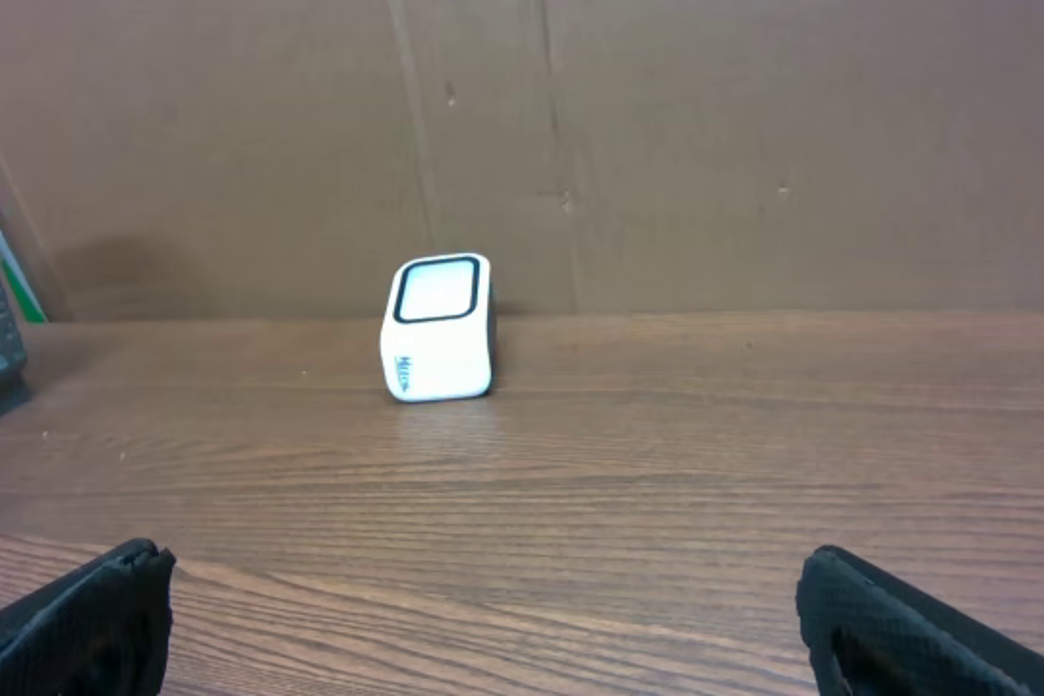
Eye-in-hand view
Query: Tell me the width of the small white box-shaped plastic scanner seen at (439, 308) in the real world.
Result: 9.2 cm.
Query: From where this photo was taken, how far away is the small white box-shaped plastic scanner seen at (439, 308)?
Result: 52.9 cm.
